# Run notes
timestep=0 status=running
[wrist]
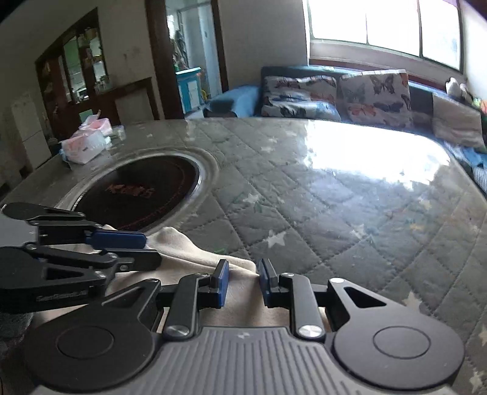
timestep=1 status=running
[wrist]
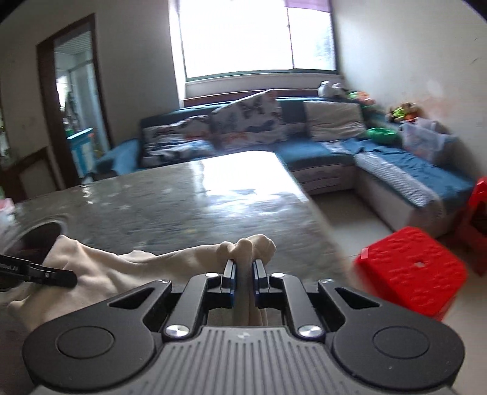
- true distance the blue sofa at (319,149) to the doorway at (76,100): 4.21m
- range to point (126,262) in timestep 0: 0.15m
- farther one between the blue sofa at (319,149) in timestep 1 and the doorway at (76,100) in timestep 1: the doorway
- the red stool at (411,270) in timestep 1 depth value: 0.42m
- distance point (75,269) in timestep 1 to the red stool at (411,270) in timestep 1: 0.64m
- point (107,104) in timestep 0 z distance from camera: 2.06m
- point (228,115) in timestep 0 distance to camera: 1.29m
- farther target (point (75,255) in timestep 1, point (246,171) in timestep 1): point (246,171) in timestep 1
